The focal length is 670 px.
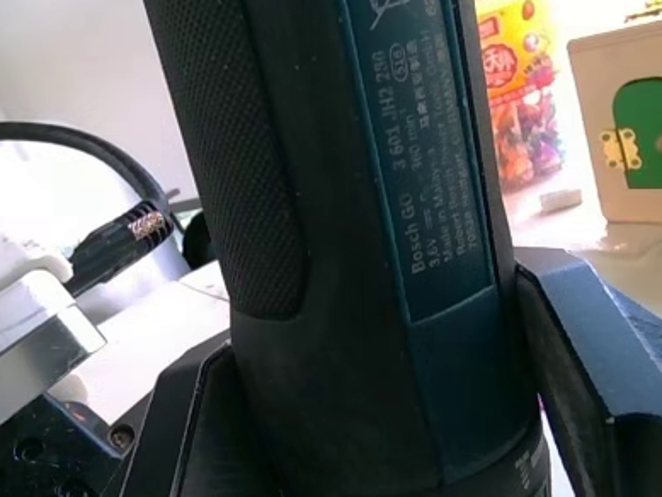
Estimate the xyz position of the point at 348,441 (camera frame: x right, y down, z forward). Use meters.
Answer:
(0.002, 0.022, 0.074)

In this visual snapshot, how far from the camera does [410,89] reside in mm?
65

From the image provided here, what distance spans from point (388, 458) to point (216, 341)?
2.7cm

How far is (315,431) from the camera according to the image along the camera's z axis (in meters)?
0.075

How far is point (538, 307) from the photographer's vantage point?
0.238ft

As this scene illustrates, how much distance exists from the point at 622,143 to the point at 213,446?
16.68 inches

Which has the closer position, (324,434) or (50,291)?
(324,434)

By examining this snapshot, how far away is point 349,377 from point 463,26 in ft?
0.124

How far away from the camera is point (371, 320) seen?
68 millimetres

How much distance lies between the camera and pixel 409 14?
2.51 inches

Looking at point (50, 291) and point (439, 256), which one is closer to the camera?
point (439, 256)

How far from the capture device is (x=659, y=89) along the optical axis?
0.401 meters

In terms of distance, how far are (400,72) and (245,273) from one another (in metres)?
0.026

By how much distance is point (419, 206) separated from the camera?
0.067m

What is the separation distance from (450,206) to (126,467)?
0.141ft

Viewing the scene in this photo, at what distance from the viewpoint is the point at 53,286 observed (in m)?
0.127

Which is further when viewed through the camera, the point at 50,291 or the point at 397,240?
the point at 50,291

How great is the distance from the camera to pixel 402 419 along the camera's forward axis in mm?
72

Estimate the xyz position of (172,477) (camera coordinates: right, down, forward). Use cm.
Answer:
(-1.5, 2.2, 6.4)

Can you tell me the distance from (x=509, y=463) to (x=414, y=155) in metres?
0.039

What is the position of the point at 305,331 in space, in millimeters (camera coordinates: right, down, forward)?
(-3, 9, 70)
